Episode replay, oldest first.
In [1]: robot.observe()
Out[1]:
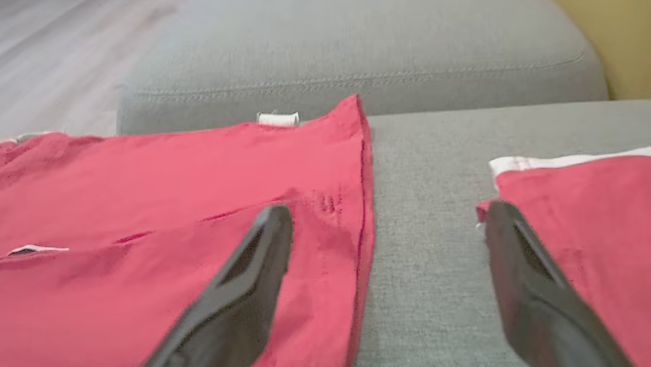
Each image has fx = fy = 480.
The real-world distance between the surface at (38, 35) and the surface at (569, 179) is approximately 207.7 centimeters.
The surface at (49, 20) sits 200.1 centimeters from the camera.
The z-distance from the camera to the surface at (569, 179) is 19.7 centimeters.
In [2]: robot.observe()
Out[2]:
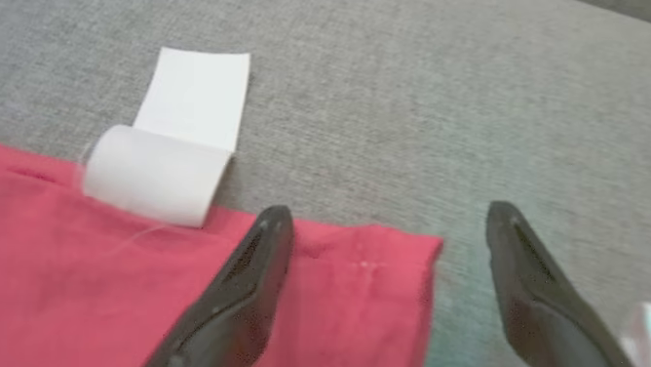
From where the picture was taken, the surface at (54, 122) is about 13.1 centimeters away.
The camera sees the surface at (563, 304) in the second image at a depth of 7.5 centimeters.
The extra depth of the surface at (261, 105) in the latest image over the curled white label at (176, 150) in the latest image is 2.2 centimeters.
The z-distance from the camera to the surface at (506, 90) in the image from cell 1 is 48.1 centimeters.
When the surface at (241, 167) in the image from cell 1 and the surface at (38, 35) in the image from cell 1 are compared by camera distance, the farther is the surface at (38, 35) in the image from cell 1.
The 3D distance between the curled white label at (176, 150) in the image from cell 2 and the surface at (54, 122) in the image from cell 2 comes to 3.8 centimeters.
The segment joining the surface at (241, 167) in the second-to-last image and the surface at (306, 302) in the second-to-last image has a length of 13.5 centimeters.
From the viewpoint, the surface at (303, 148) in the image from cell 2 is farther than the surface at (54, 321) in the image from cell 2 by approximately 3.1 centimeters.
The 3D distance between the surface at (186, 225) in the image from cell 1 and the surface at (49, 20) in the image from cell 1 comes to 214.1 centimeters.
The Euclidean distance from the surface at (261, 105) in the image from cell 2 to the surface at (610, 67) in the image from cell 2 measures 13.1 centimeters.
